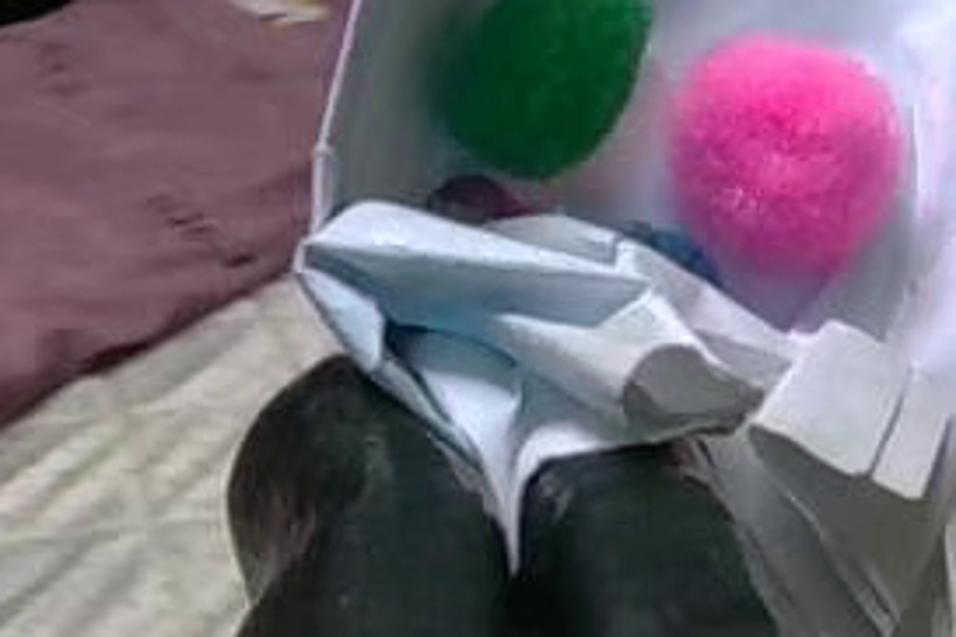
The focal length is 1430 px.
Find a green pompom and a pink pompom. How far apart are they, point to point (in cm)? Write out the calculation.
Green pompom: at (544, 68), depth ≈ 12.1 cm
Pink pompom: at (782, 152), depth ≈ 12.4 cm
Gap in the image plane ≈ 2.2 cm
Depth gap = 12.4 - 12.1 = 0.3 cm
Straight-line distance = sqrt(gap in the image plane^2 + depth gap^2) = sqrt(2.2^2 + 0.3^2) = 2.2 cm
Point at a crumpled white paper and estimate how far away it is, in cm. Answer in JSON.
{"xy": [933, 246], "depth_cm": 13.0}
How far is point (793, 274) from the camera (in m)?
0.124
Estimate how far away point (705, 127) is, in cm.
12.7
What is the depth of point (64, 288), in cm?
77.4
